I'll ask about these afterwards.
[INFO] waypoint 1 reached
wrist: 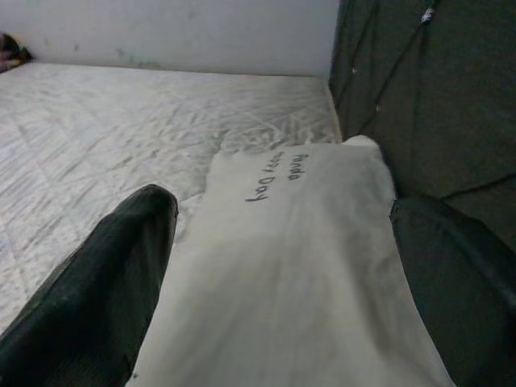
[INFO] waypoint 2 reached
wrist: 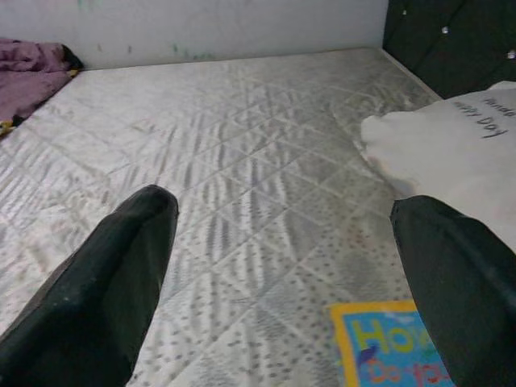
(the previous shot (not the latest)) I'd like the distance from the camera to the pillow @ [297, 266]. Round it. Around 13 in.
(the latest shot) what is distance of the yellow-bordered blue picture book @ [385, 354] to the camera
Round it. About 17 in from the camera.
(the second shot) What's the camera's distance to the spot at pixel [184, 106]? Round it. It's about 40 in away.
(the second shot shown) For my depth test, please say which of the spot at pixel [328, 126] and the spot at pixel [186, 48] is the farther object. My answer is the spot at pixel [186, 48].
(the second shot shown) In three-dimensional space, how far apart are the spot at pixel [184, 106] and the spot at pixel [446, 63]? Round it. Looks like 30 in.
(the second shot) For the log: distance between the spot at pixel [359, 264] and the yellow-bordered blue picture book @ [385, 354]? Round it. 6 in or so.
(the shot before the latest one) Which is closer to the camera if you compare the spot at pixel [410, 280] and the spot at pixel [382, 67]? The spot at pixel [410, 280], it seems.
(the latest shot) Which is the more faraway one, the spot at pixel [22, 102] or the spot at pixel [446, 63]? My answer is the spot at pixel [22, 102].
